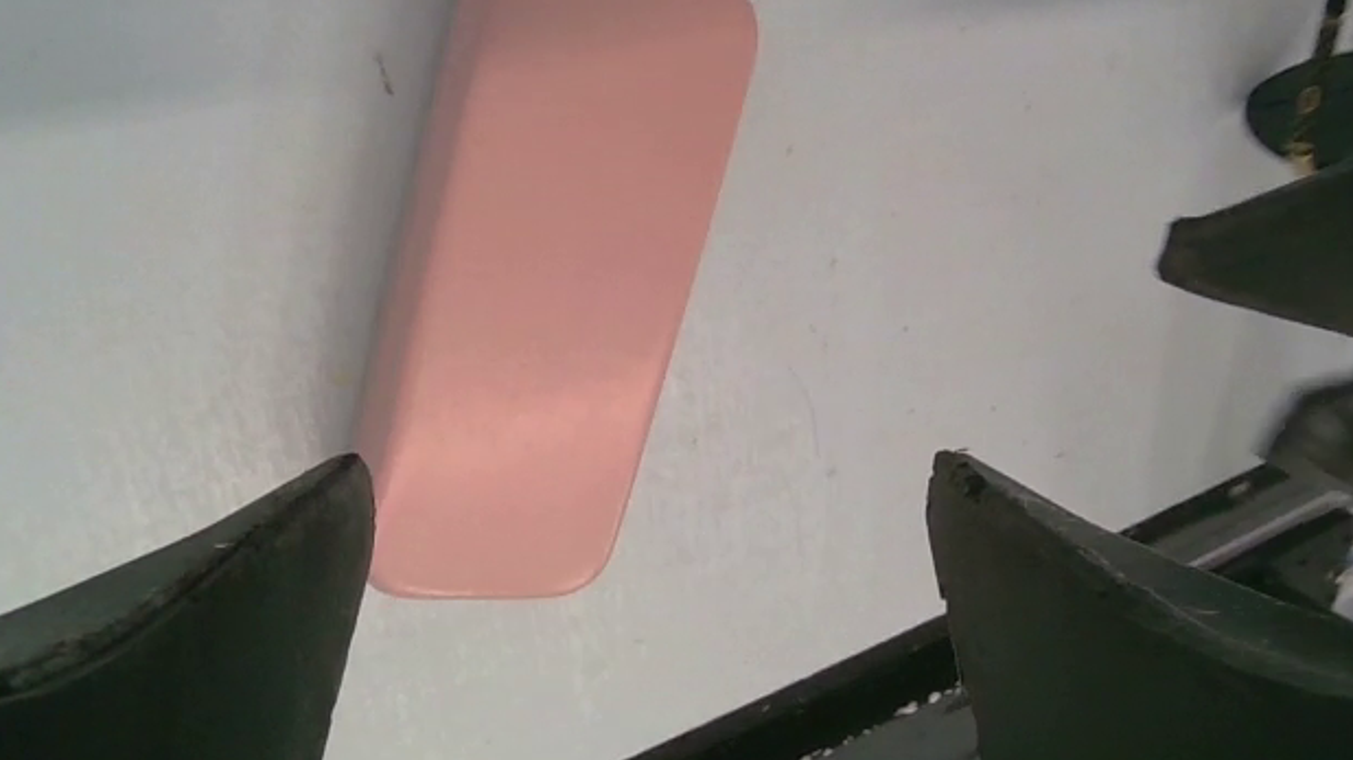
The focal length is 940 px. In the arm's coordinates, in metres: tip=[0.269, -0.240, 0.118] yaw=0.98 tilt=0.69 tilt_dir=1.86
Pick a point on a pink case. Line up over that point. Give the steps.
Pink case: pixel (598, 53)
Spot straight below the gripper: (489, 331)
Gap right in the image ~ 0.028 m
Gap up in the image ~ 0.060 m
Image right, in the arm's axes = (cos(yaw), sin(yaw)) = (cos(0.98), sin(0.98)) = (0.557, 0.830)
Image up, in the arm's axes = (-sin(yaw), cos(yaw)) = (-0.830, 0.557)
Move = gap right * image right + gap up * image up = 0.028 * (0.557, 0.830) + 0.060 * (-0.830, 0.557) = (-0.034, 0.057) m
Target = tip + move = (0.269, -0.240) + (-0.034, 0.057) = (0.235, -0.183) m
Distance to move = sqrt((-0.034)**2 + 0.057**2) = 0.066 m
Lined up before the move (within 0.02 m)? 0.066 >= 0.02, so no
